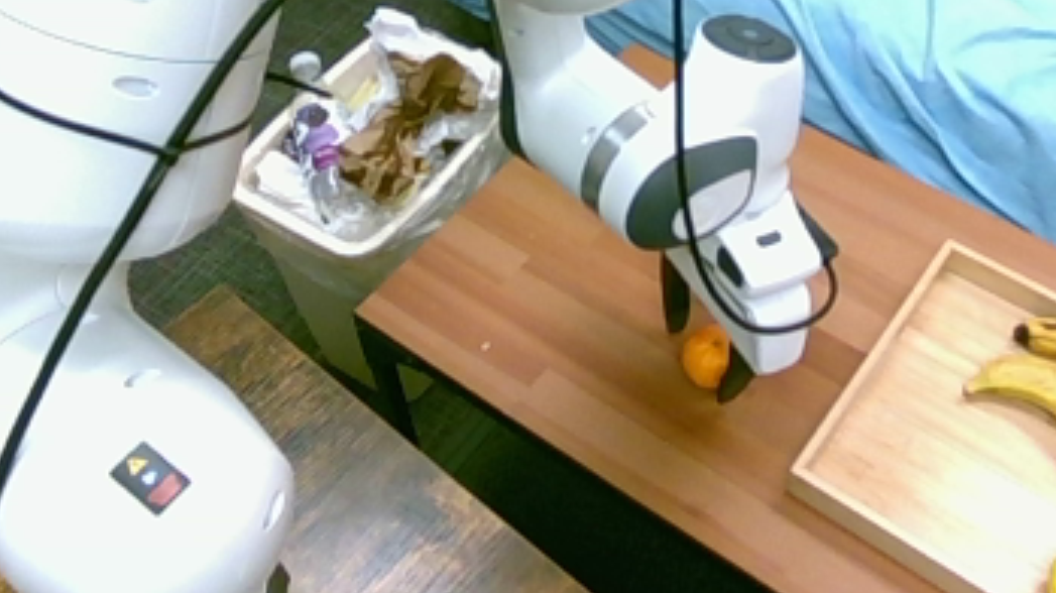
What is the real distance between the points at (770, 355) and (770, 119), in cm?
19.6
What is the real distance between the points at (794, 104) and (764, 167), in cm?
5.6
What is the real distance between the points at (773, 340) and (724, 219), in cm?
14.0
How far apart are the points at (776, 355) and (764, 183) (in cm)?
15.9
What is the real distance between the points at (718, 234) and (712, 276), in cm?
15.4
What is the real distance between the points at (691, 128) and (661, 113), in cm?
2.8
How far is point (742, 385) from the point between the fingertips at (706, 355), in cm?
5.2
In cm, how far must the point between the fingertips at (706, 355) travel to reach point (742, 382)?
5.5
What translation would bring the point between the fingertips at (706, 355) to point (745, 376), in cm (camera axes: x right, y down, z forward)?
2.9, 0.8, -5.3
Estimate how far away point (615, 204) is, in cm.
81.6
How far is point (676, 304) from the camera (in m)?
1.072
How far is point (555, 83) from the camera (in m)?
0.823
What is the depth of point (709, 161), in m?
0.797
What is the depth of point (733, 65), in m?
0.821
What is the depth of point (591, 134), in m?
0.824
